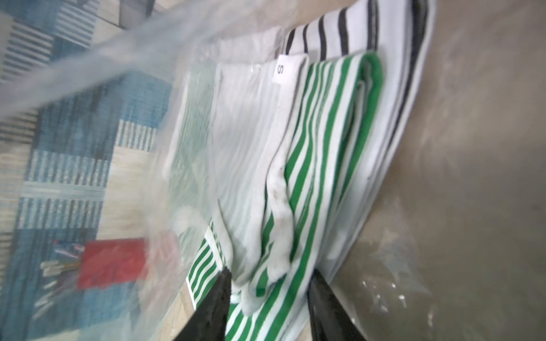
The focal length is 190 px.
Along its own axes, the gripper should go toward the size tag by 0.8 centimeters to the right and 8.7 centimeters up.
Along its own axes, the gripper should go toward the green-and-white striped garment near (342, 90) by 3.3 centimeters to the right and 7.8 centimeters up.
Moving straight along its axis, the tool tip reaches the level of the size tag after 6.9 centimeters.
